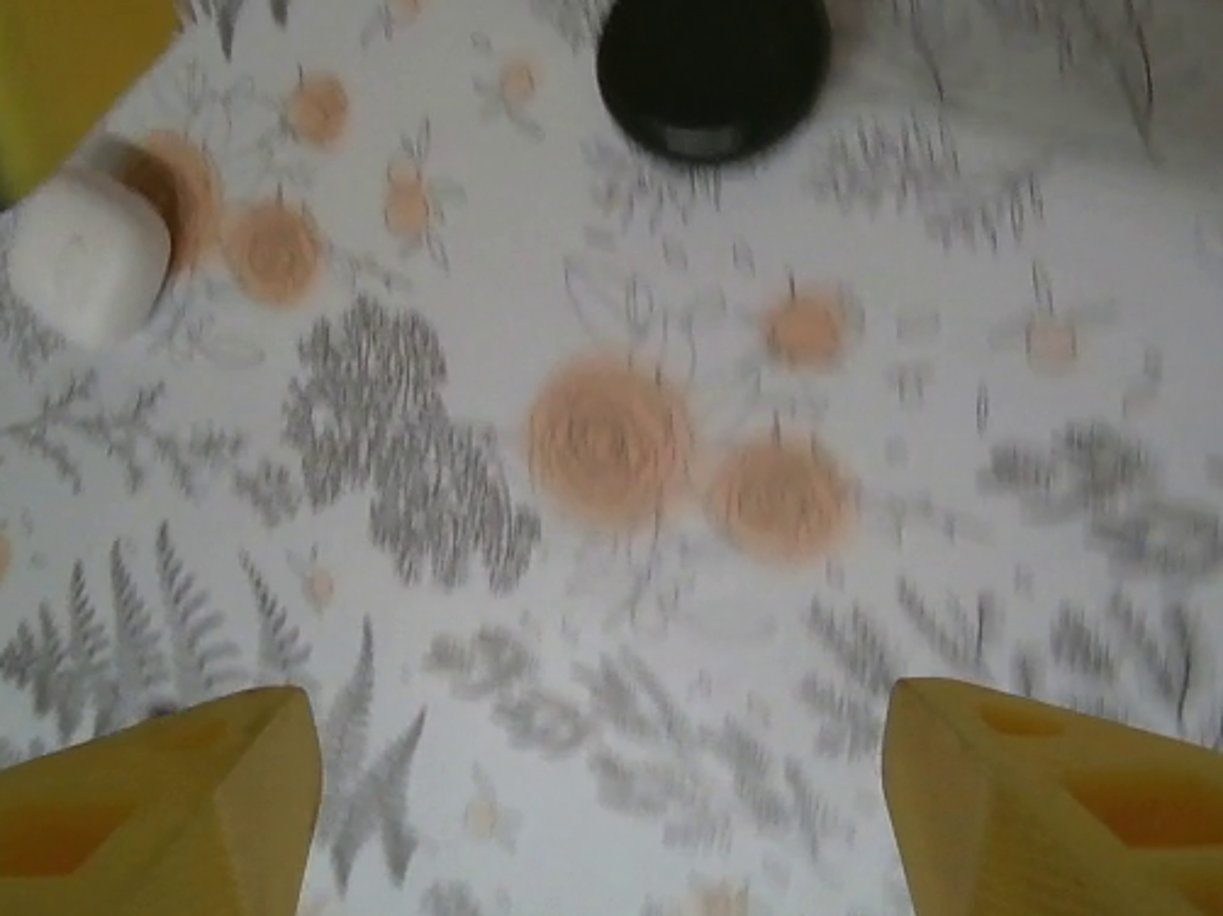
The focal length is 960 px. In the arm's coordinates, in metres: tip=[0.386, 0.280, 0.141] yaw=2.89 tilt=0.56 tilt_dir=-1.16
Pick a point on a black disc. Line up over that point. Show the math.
Black disc: at (715, 42)
Spot straight below the gripper: (799, 519)
Gap right in the picture ~ -0.012 m
Gap up in the picture ~ 0.100 m
Picture right, in the arm's axes = (cos(yaw), sin(yaw)) = (cos(2.89), sin(2.89)) = (-0.969, 0.249)
Picture up, in the arm's axes = (-sin(yaw), cos(yaw)) = (-0.249, -0.969)
Move = gap right * picture right + gap up * picture up = -0.012 * (-0.969, 0.249) + 0.100 * (-0.249, -0.969) = (-0.013, -0.100) m
Goal = tip + move = (0.386, 0.280) + (-0.013, -0.100) = (0.373, 0.180) m
Distance to move = sqrt((-0.013)**2 + (-0.100)**2) = 0.101 m
Lined up before moving (within 0.02 m)? 0.101 >= 0.02, so no
